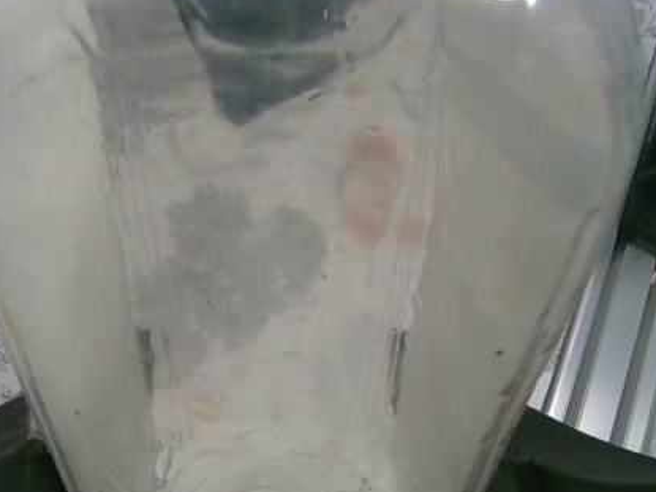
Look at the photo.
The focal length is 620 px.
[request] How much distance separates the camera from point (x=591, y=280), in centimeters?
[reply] ~39.8 cm
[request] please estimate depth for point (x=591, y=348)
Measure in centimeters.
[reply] ~37.8 cm
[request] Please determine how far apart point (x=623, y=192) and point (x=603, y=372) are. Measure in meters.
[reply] ~0.114 m
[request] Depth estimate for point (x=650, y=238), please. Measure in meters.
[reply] ~0.413 m
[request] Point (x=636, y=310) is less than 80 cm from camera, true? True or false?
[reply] True
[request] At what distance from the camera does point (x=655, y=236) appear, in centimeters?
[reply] ~41.2 cm
